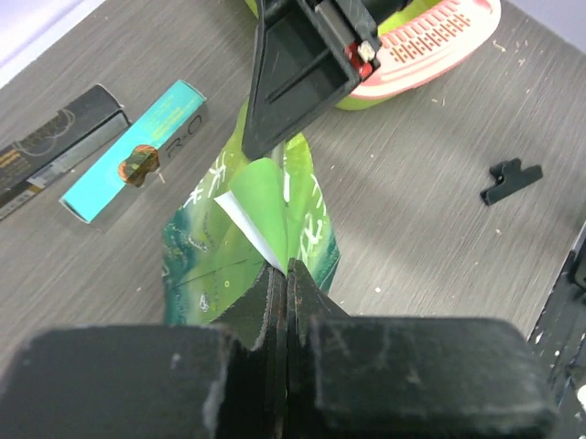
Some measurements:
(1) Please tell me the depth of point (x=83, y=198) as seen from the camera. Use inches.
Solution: 14.4
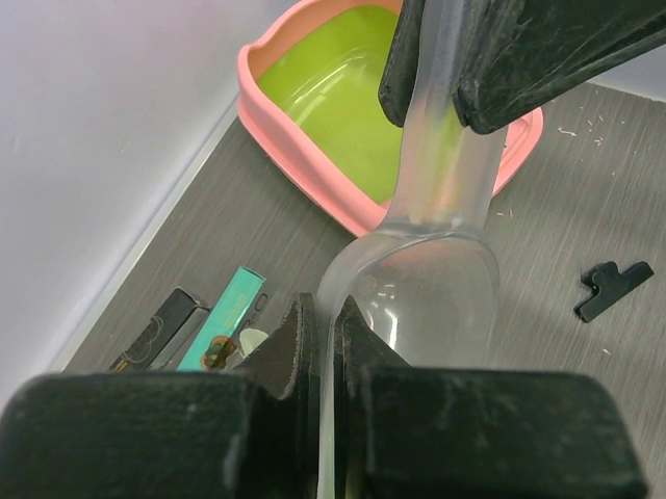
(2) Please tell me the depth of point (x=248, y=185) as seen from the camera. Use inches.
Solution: 24.4
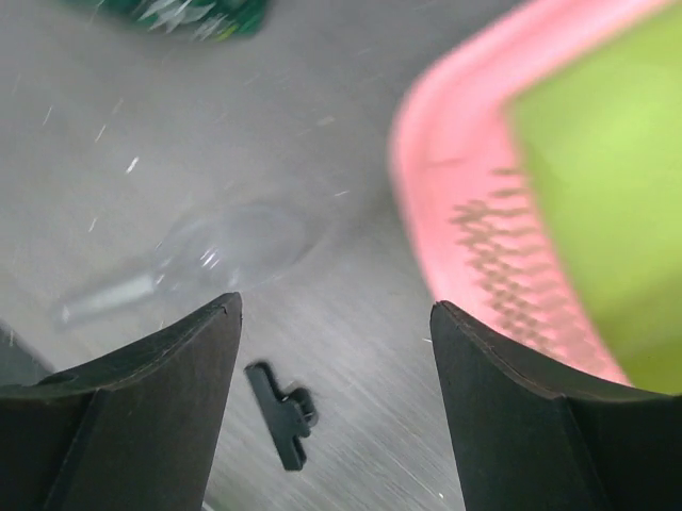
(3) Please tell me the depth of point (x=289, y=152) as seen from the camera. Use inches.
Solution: 13.0
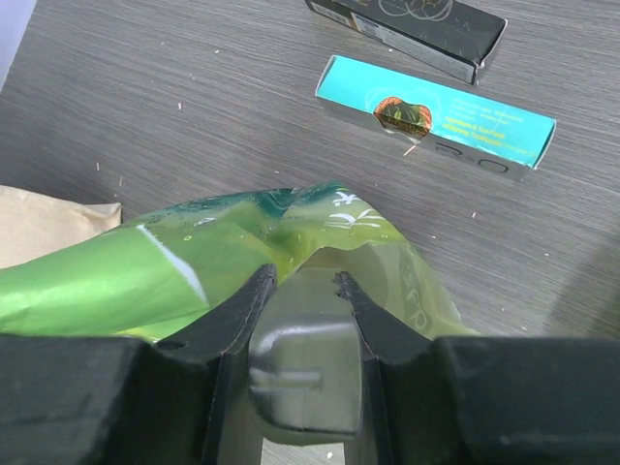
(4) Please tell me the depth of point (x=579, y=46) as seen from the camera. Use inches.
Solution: 12.6
